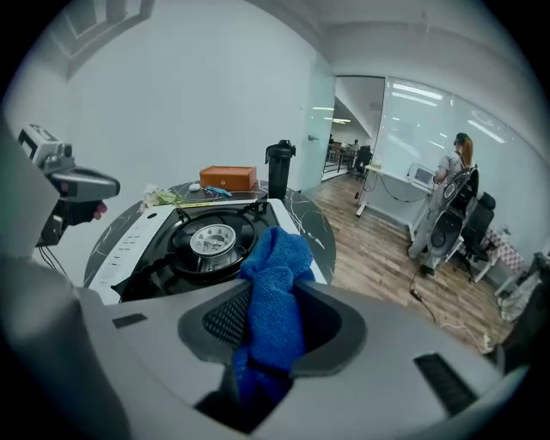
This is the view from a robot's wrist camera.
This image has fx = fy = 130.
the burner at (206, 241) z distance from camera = 0.18 m
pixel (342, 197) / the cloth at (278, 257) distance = 2.78 m
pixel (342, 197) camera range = 2.48 m
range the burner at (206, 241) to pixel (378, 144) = 2.68 m
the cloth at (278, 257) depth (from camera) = 0.10 m
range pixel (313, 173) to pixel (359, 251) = 1.67 m
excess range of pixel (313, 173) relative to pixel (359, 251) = 1.10 m
